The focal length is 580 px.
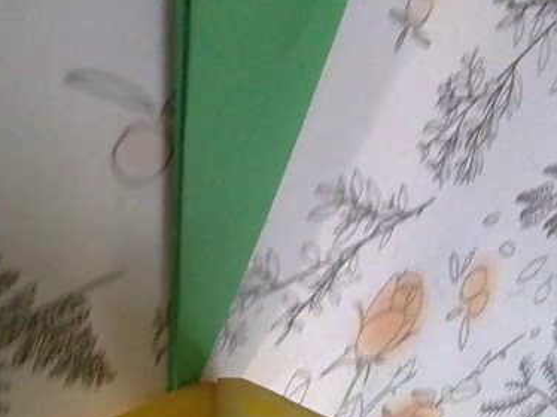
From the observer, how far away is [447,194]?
11.6 cm

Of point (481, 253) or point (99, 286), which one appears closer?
point (99, 286)

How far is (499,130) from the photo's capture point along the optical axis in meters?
0.120

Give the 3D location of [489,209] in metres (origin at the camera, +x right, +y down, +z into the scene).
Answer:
(0.044, 0.000, 0.127)

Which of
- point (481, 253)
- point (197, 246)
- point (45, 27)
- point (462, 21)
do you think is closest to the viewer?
point (45, 27)

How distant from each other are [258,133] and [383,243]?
0.038m

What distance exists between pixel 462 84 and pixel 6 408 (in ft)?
0.300

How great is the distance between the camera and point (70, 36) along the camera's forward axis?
0.205 ft

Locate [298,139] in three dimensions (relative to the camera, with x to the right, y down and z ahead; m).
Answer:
(0.003, -0.010, 0.088)

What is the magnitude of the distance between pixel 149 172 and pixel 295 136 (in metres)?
0.024

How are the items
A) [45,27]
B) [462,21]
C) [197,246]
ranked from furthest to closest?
[462,21] > [197,246] > [45,27]

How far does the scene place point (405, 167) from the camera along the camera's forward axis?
0.106 m

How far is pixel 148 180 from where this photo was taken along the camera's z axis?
0.244ft

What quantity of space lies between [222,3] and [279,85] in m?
0.015

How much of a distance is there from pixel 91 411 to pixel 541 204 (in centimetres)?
10.9

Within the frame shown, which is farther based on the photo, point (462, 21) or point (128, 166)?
point (462, 21)

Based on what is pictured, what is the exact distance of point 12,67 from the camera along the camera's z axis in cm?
6.0

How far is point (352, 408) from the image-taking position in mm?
119

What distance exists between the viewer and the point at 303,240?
0.313 feet

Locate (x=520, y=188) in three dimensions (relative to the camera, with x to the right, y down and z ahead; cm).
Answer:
(5.2, -0.4, 13.2)

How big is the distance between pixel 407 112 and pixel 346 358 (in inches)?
1.84

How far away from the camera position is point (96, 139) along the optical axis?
0.068 metres

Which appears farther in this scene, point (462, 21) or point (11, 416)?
point (462, 21)
